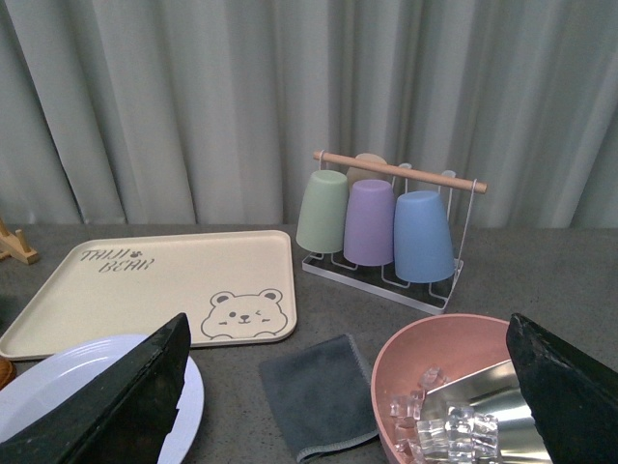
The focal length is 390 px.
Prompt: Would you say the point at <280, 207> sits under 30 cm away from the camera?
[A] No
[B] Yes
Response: [A]

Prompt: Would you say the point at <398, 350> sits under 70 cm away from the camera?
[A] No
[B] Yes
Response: [B]

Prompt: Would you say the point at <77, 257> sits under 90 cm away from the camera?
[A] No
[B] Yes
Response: [B]

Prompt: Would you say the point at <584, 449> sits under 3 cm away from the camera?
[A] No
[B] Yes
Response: [A]

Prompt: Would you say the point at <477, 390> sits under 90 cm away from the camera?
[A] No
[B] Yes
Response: [B]

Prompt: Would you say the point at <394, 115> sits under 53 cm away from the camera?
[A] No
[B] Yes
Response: [A]

